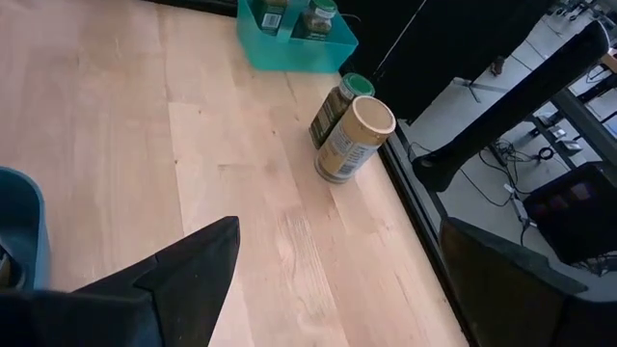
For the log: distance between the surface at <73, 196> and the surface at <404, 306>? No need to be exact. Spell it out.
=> Thirty-seven centimetres
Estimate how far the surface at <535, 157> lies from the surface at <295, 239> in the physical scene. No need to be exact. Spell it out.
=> Two hundred eighty-three centimetres
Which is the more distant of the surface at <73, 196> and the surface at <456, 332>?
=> The surface at <456, 332>
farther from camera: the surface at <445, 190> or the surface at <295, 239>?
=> The surface at <445, 190>
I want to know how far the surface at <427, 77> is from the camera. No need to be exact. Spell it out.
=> One hundred seventy-two centimetres
